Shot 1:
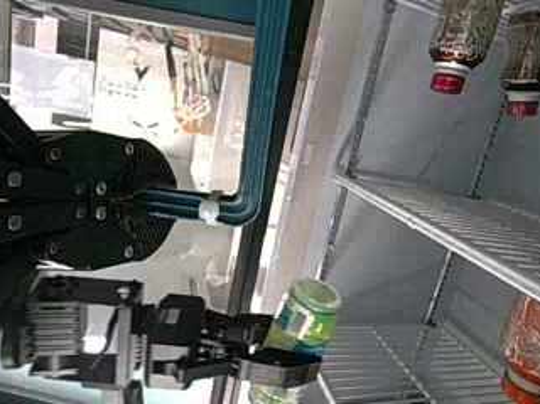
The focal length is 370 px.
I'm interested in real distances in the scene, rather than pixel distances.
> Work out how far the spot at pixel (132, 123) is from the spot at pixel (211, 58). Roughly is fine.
Straight line: 12 in.
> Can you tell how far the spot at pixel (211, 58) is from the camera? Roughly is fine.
The depth is 40 in.
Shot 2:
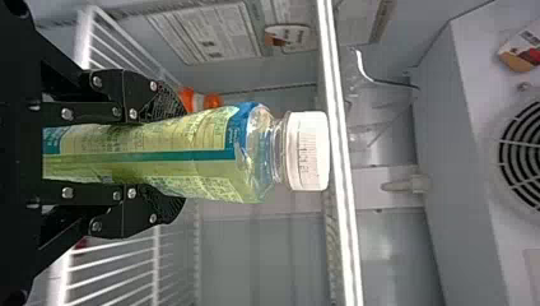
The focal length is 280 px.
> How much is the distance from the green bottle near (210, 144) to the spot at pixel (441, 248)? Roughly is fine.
My estimate is 20 in.
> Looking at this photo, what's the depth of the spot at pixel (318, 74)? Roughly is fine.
Somewhere near 22 in.
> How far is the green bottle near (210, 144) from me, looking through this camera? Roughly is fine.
I'd estimate 5 in.
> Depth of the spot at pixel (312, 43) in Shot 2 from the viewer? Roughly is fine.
That's 18 in.
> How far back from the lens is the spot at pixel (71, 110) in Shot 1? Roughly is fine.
That's 43 in.
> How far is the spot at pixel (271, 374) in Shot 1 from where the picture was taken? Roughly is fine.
Somewhere near 13 in.
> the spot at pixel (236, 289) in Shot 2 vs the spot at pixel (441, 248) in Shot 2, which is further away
The spot at pixel (236, 289) in Shot 2 is further away.
